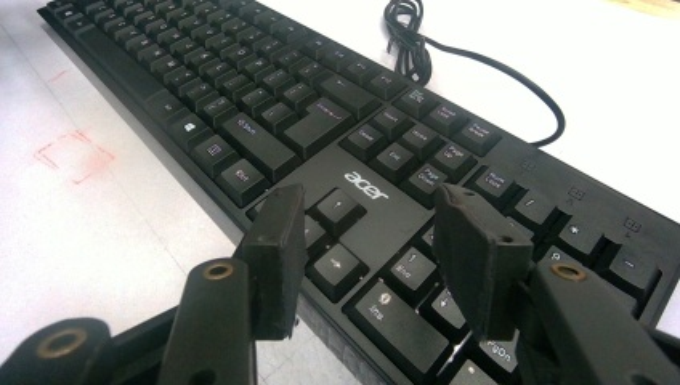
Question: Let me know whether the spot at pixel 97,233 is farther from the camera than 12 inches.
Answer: No

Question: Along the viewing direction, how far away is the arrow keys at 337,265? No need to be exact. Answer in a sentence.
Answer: Its depth is about 5 inches.

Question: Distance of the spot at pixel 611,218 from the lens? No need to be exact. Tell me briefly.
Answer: Estimated at 6 inches.

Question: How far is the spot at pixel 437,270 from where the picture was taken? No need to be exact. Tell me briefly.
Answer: Maybe 5 inches.

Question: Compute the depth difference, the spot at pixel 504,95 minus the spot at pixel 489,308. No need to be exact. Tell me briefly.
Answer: By about 6 inches.

